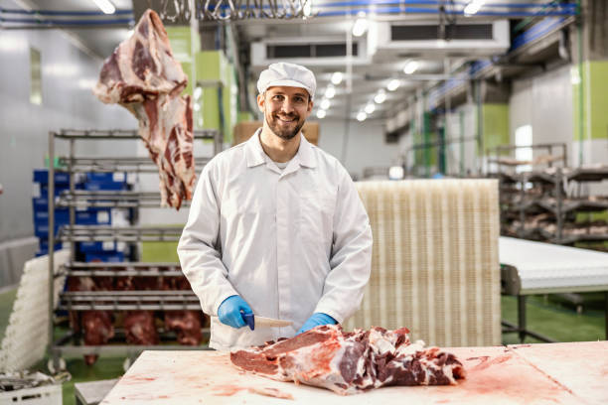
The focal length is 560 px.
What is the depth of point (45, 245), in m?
7.707
